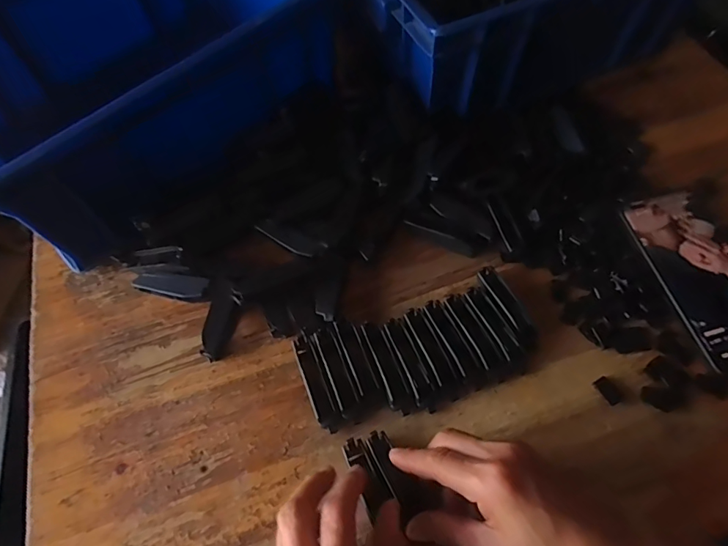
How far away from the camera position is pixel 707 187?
0.426 metres

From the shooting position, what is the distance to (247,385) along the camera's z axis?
35.8 cm

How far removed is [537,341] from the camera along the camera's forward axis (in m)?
0.359

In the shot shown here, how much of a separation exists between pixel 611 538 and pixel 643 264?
0.758 feet

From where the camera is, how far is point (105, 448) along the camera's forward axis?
33.9 centimetres

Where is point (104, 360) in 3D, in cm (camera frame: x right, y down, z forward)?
(-21.3, 7.2, 37.3)

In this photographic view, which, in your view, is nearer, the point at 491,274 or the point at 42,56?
the point at 491,274

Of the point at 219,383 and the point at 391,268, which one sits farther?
the point at 391,268

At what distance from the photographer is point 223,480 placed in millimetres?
326

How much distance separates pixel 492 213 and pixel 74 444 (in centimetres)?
38.5

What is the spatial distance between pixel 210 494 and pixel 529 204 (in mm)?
352

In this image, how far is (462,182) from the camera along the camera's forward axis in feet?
1.376

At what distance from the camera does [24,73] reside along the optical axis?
0.488 metres

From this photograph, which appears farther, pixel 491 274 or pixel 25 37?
pixel 25 37

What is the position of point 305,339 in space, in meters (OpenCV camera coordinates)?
(-0.047, 0.054, 0.363)

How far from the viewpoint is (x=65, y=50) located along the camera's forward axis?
50.9 cm

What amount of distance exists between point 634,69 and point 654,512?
1.424 feet

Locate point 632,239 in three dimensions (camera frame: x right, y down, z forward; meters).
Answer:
(0.233, -0.029, 0.392)

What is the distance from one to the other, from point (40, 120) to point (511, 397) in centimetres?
57.3

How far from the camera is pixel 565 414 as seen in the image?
13.38 inches

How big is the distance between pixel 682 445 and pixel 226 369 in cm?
34.3

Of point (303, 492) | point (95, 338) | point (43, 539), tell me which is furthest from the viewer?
point (95, 338)

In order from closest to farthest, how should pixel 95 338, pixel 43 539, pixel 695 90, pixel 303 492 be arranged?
pixel 303 492 < pixel 43 539 < pixel 95 338 < pixel 695 90
